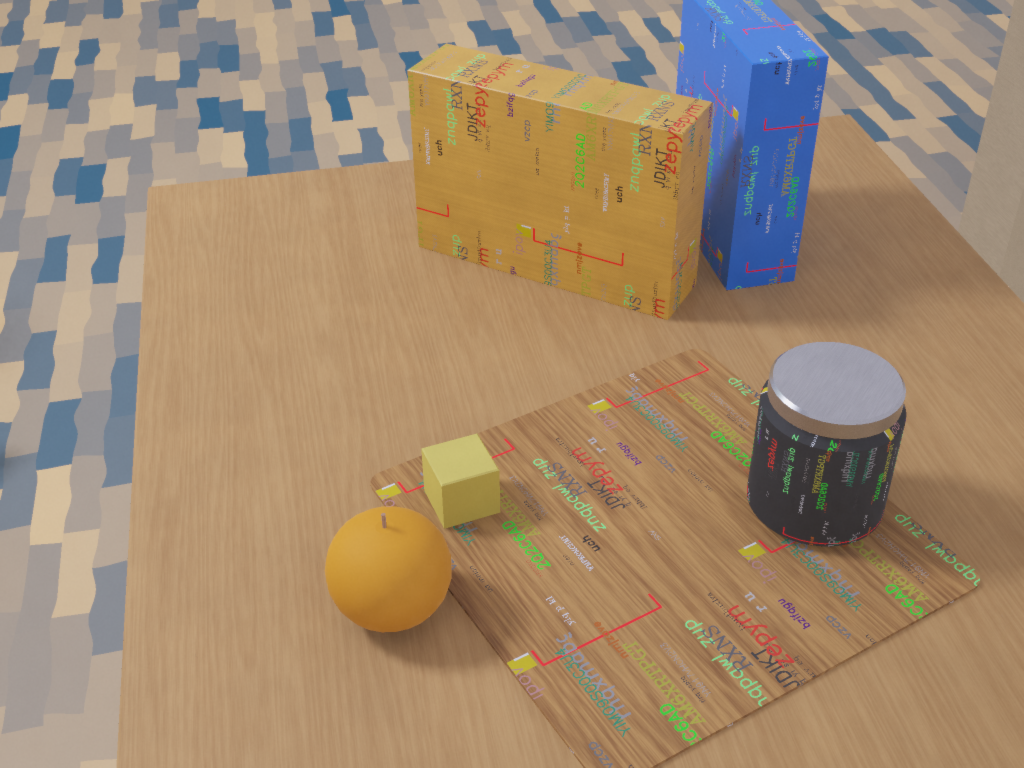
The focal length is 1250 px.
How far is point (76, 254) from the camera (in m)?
2.544
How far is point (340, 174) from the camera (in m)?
1.203
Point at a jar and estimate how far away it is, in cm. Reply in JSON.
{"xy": [826, 443], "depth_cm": 75.0}
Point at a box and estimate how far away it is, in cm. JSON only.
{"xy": [560, 176], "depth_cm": 98.0}
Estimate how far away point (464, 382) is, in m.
0.947
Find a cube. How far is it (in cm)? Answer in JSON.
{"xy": [461, 480], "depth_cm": 80.1}
